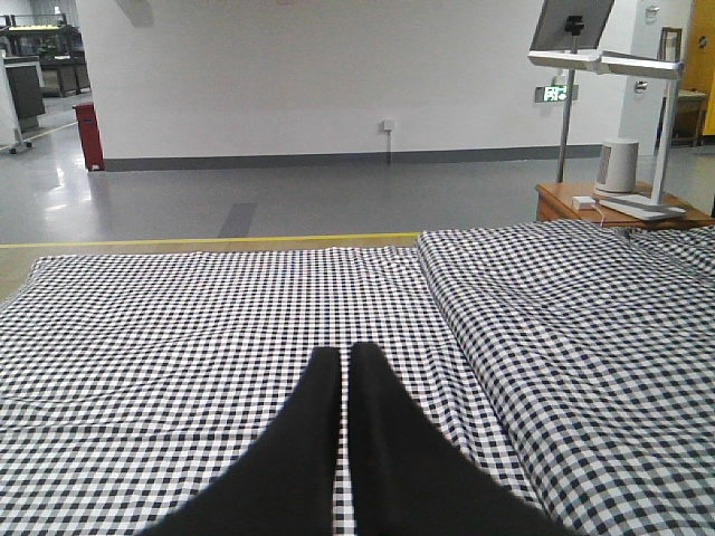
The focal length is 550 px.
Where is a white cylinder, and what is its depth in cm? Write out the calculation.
Location: (619, 151)
Endpoints: (614, 192), (619, 137)
Apparent size = sqrt((619 - 614)^2 + (192 - 137)^2) = 55 px
Actual size ≈ 17.8 cm
Depth = focal length * actual size / apparent size = 550 * 17.8 / 55 = 178.0 cm
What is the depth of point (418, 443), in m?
0.079
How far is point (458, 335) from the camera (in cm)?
100.6
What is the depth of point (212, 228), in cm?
314.7
